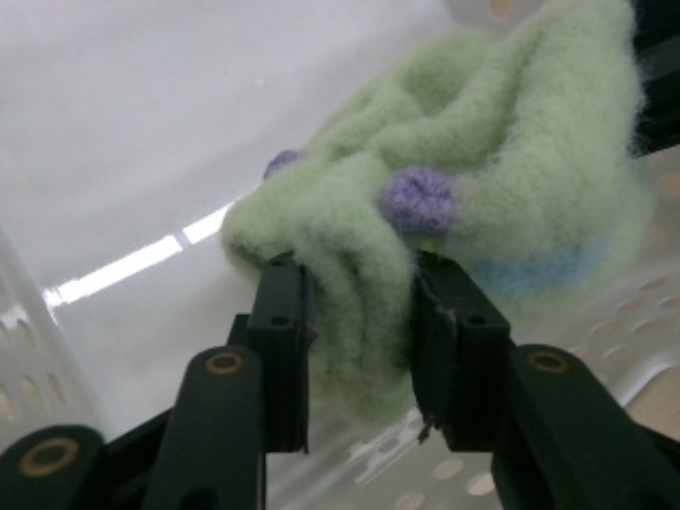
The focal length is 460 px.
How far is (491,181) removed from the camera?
91 mm

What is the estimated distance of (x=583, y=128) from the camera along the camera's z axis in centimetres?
8.9

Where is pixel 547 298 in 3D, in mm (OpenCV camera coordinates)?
(47, 10, 106)

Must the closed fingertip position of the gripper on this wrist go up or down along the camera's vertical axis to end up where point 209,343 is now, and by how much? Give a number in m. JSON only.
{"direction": "down", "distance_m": 0.020}

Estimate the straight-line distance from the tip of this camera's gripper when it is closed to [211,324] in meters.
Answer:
0.055

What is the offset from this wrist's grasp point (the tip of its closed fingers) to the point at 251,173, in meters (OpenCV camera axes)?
(-0.035, -0.035, 0.043)

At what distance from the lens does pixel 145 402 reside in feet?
0.434

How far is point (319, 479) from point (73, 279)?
0.096m

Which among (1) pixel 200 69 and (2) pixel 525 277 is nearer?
(2) pixel 525 277

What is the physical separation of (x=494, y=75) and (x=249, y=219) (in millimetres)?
59

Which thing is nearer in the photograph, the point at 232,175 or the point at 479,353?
the point at 479,353

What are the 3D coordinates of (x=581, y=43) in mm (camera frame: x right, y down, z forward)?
(46, -40, 89)

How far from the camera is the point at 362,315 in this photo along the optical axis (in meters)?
0.095

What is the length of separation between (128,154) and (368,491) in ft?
0.434

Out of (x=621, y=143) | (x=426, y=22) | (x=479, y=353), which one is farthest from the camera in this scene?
(x=426, y=22)

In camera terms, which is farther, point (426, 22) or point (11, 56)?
point (426, 22)

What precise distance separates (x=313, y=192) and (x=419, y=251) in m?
0.026

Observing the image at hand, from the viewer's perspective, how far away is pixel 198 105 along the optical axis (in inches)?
6.14

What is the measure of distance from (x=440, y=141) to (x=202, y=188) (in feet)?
0.281

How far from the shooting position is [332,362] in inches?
3.80

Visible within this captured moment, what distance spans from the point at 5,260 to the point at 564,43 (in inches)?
5.88

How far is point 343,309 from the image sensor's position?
9.4cm

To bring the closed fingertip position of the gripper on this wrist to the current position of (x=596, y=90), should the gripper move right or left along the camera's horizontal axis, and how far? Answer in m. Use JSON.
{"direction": "right", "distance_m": 0.044}

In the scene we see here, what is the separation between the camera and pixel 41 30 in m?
0.145

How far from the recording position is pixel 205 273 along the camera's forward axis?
14.5 cm

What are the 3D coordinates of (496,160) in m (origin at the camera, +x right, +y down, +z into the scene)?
(0.031, -0.019, 0.093)

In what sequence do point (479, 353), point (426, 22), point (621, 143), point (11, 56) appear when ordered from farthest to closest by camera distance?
point (426, 22)
point (11, 56)
point (621, 143)
point (479, 353)
